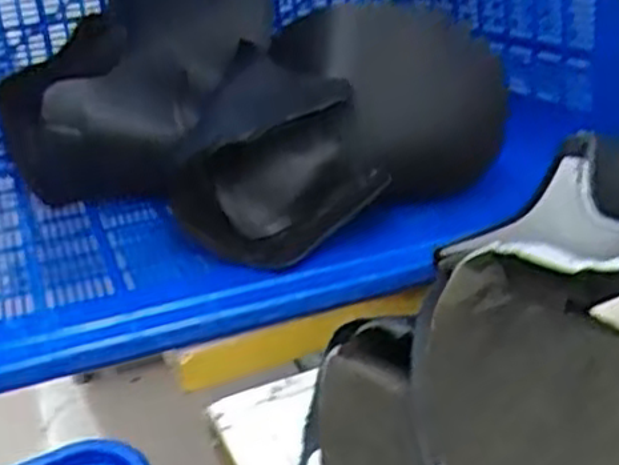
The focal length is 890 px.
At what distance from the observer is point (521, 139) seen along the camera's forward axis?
801 mm

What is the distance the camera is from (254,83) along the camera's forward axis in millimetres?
778

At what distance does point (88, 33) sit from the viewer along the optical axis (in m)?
0.88

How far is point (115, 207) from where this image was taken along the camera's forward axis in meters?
0.89

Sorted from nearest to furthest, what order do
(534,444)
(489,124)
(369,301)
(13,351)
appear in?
(534,444) → (13,351) → (369,301) → (489,124)

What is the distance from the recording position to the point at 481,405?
50.0 cm

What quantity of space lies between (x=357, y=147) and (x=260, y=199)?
95 mm

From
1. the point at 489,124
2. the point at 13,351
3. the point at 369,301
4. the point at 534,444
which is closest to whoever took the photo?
the point at 534,444

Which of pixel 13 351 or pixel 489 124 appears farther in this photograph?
pixel 489 124

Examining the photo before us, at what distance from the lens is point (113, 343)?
64.5cm

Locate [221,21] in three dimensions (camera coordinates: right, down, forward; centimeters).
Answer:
(-8.7, -20.9, 88.9)

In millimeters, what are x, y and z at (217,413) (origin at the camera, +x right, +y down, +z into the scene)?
(-63, 123, 602)

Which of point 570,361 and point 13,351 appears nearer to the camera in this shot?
point 570,361

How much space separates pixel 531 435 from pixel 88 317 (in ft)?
1.13

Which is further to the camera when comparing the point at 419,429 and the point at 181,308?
the point at 181,308

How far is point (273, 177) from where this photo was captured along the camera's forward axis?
762 mm

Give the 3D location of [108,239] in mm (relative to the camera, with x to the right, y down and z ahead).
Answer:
(-183, 6, 813)

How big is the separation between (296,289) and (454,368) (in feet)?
0.67

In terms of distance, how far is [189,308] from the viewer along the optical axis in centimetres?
67.9

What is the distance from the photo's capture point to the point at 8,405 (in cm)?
192.5

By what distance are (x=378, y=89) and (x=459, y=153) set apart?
92mm

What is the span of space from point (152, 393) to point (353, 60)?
3.878 feet

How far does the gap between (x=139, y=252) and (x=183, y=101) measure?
0.505 feet
